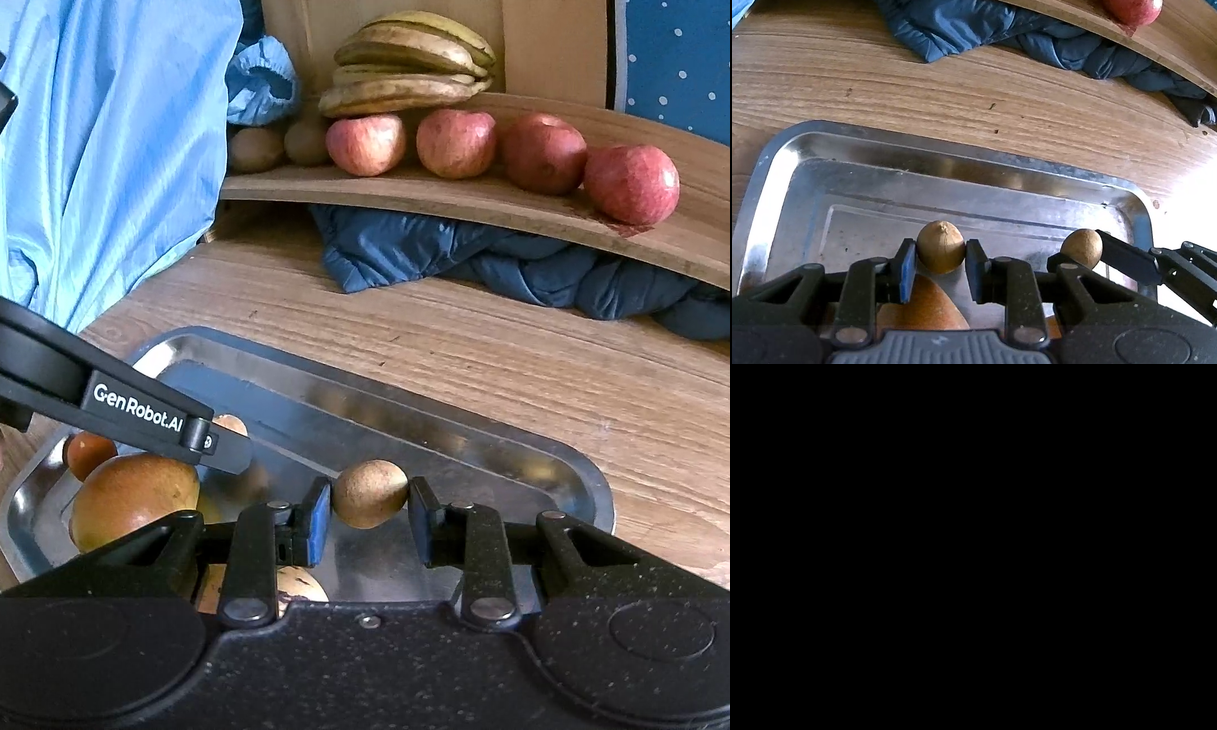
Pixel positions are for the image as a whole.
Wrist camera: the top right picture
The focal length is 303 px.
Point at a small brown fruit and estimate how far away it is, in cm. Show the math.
Location: (940, 245)
Edges: (940, 220), (940, 274)
Size in the image = 274 − 220 = 54 px
Real size ≈ 2.6 cm
Distance from the camera = focal length × real size / size in the image = 303 × 2.6 / 54 = 14.6 cm
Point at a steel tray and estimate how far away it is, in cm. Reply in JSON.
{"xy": [782, 156], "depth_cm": 17.6}
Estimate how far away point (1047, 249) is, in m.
0.195
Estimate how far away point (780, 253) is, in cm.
16.1
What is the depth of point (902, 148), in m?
0.193
